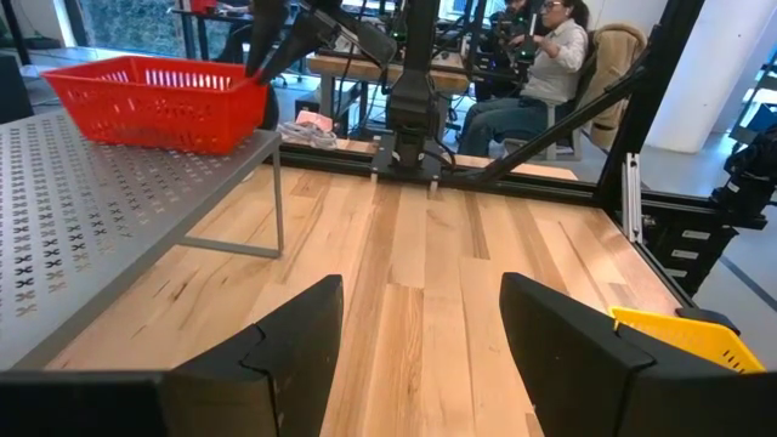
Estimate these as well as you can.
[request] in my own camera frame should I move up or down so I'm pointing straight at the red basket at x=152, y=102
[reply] up
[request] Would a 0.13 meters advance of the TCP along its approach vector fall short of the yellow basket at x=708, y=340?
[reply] yep
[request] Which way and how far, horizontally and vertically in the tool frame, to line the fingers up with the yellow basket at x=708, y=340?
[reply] right: 0.283 meters; down: 0.171 meters
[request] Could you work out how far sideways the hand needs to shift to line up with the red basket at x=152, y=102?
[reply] left: 0.201 meters
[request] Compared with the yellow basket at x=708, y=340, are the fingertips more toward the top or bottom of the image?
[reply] top
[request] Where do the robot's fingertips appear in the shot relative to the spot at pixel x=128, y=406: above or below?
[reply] above
